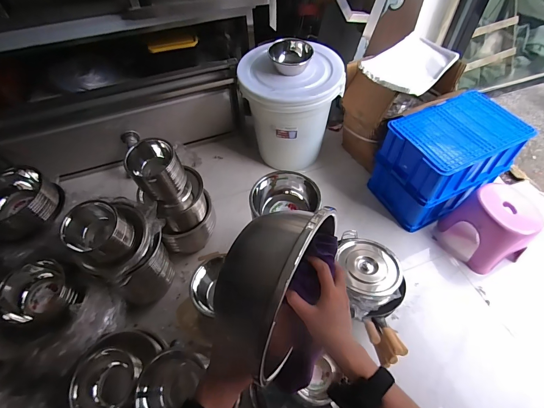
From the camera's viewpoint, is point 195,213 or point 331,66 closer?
point 195,213

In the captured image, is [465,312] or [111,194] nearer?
[465,312]

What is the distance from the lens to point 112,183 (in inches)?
79.53

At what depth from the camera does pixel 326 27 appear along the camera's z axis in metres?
2.176

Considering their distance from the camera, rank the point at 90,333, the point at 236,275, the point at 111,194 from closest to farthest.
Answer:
the point at 236,275, the point at 90,333, the point at 111,194

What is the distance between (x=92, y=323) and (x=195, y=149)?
1243 millimetres

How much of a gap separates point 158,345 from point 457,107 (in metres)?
1.765

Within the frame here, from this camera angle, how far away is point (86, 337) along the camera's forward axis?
1.150 m

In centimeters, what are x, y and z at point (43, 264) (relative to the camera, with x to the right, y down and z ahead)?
(-79.4, 21.1, 108.4)

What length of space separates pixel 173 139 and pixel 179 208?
76.2 centimetres

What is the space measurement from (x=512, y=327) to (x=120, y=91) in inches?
99.73

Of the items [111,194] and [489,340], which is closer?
[489,340]

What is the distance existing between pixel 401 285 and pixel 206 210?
0.958m

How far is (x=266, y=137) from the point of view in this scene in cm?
182.0

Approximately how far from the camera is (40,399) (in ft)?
3.854

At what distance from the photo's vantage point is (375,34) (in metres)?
1.779

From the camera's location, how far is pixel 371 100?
5.462 ft

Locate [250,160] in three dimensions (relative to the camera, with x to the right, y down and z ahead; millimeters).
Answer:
(-149, -304, 2166)

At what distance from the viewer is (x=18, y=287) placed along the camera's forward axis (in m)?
1.121

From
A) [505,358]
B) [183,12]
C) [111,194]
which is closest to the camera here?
[505,358]

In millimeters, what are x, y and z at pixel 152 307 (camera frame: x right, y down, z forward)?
(-581, 504, 1519)

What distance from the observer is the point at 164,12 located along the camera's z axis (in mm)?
1733

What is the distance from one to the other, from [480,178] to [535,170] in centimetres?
94.6
